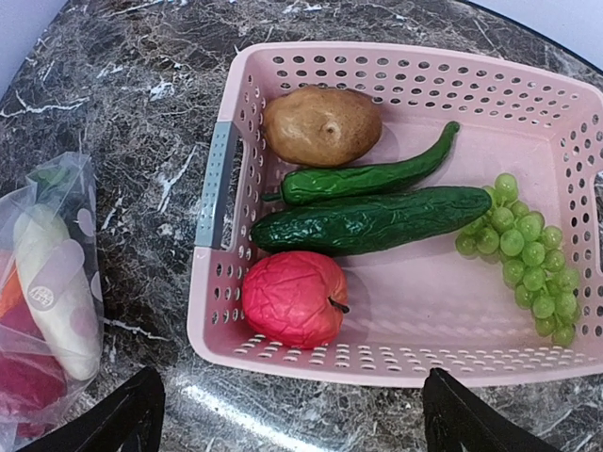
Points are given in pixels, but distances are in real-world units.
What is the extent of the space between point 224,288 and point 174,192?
0.13 meters

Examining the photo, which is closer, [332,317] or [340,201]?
[332,317]

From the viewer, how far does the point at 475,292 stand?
0.23 meters

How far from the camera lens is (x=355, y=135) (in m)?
0.21

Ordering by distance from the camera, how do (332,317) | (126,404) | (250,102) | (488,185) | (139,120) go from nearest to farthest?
(126,404) → (332,317) → (250,102) → (488,185) → (139,120)

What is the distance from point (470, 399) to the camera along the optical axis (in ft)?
0.23

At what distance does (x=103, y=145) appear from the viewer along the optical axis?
0.31 metres

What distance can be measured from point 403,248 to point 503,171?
116 millimetres

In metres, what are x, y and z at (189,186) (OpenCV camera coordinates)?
(-0.093, -0.036, 0.281)

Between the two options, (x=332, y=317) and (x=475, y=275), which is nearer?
(x=332, y=317)

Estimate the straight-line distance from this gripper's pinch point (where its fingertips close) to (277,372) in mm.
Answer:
71

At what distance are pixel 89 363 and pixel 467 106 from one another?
37.1 centimetres

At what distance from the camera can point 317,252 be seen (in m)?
0.20

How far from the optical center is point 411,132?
0.26 m

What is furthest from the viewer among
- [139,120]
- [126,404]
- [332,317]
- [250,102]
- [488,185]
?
[139,120]

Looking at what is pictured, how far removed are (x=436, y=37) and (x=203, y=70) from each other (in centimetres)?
25.0

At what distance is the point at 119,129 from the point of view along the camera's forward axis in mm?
310

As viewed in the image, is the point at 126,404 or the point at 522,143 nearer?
the point at 126,404

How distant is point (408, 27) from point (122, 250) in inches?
14.52

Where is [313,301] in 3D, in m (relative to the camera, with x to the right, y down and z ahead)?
(0.011, 0.042, 0.178)

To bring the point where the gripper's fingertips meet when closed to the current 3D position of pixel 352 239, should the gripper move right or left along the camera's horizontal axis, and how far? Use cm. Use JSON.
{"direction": "right", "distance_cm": 3.9}

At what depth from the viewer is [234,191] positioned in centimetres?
21.5

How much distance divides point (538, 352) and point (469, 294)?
2.97 inches

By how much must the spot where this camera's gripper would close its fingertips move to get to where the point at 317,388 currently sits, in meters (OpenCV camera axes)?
(0.019, 0.075, 0.138)

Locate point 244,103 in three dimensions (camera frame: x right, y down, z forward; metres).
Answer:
(-0.033, -0.083, 0.206)

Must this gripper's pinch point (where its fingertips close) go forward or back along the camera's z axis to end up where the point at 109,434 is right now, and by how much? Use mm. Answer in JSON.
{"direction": "back", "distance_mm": 35}

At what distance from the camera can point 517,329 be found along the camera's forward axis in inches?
8.30
